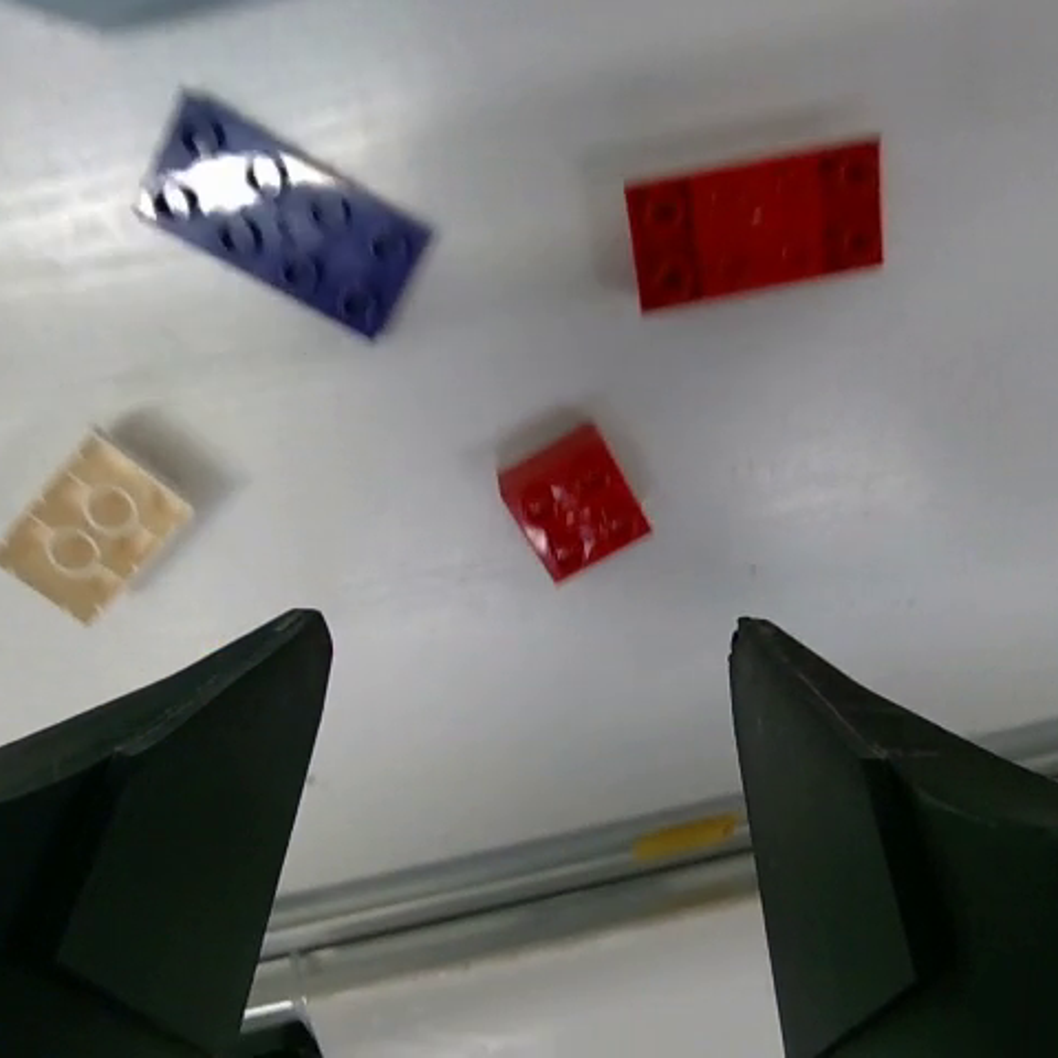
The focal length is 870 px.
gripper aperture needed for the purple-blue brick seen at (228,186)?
3.1 centimeters.
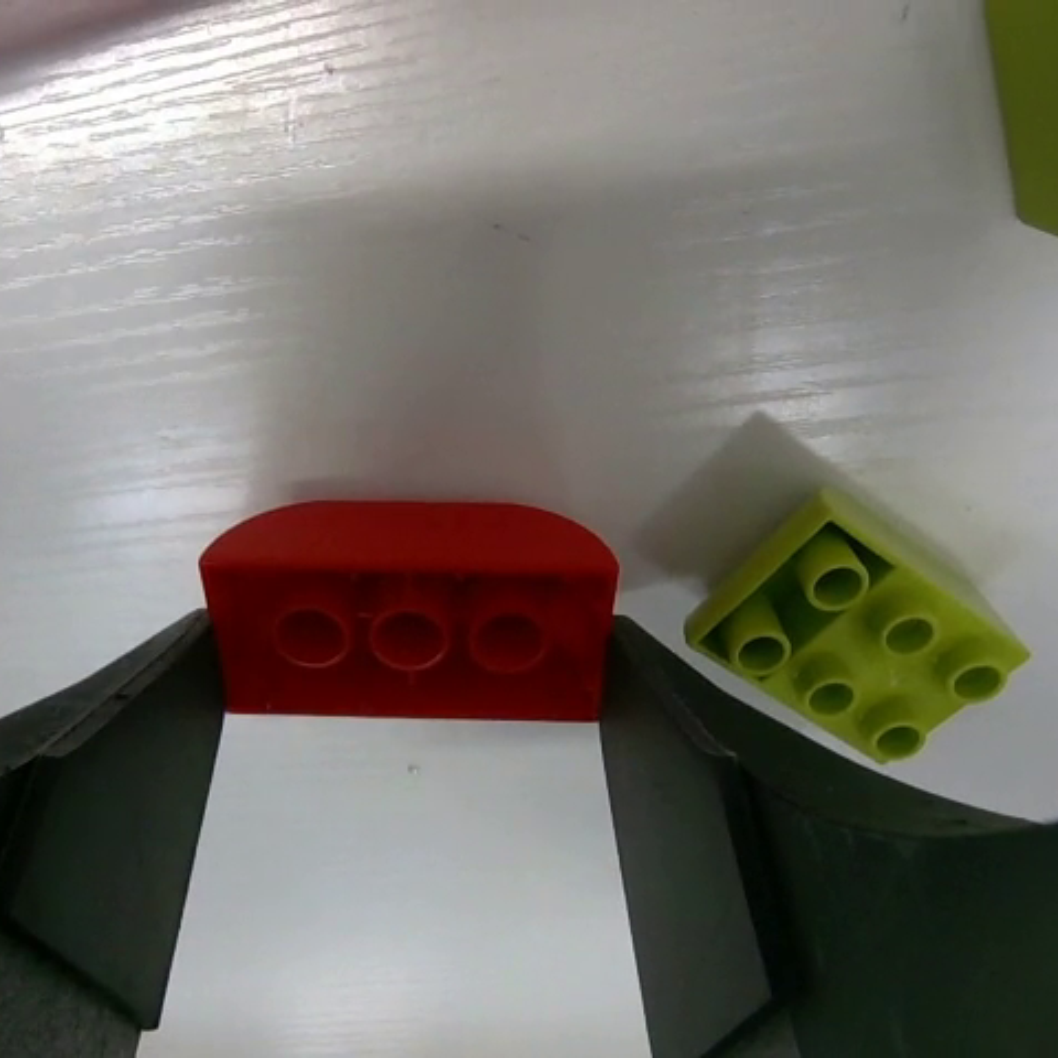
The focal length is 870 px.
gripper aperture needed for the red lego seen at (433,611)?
3.6 centimeters.
